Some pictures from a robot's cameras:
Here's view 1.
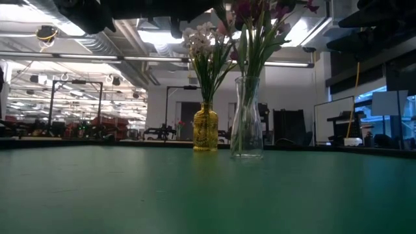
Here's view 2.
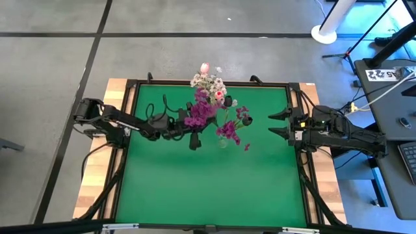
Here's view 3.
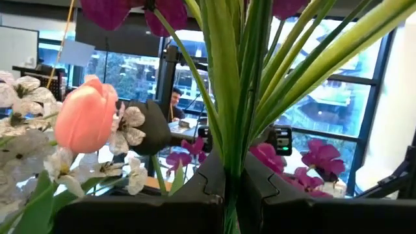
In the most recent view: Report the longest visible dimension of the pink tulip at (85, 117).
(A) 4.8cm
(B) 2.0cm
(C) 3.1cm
A
